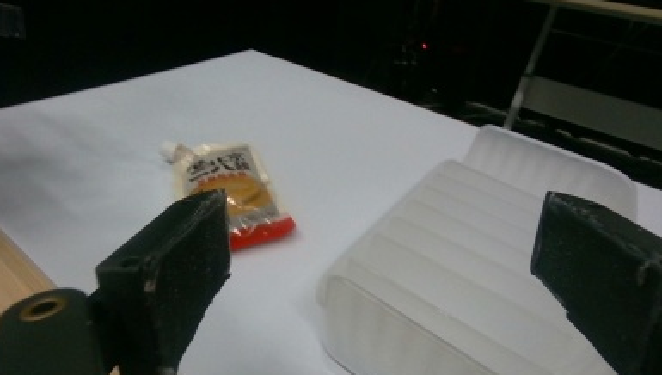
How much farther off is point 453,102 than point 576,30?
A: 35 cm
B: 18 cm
A
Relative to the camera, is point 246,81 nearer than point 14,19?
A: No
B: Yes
A
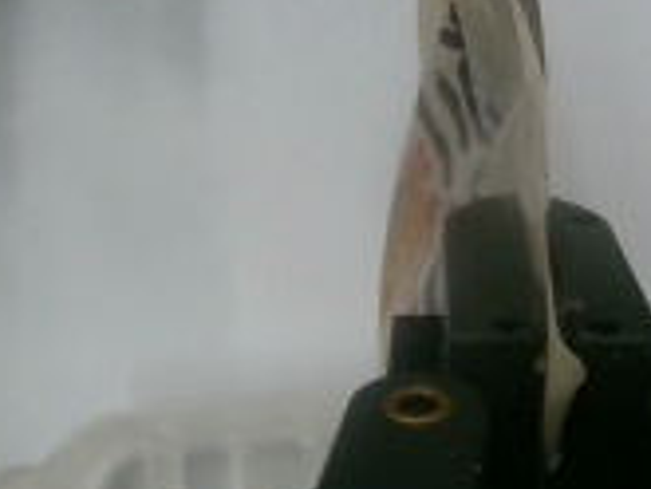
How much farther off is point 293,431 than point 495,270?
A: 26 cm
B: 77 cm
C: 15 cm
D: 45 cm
A
